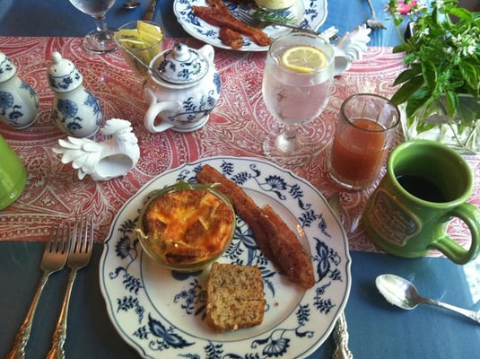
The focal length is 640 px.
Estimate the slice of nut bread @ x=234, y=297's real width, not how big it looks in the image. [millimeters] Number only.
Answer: 55
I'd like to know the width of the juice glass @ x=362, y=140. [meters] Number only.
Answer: 0.059
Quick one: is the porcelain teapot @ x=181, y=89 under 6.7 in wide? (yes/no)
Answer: Yes.
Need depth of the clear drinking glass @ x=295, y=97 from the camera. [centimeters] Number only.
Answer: 66.6
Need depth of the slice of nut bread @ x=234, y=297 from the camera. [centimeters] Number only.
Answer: 59.3
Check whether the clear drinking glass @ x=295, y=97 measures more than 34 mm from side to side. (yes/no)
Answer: Yes.
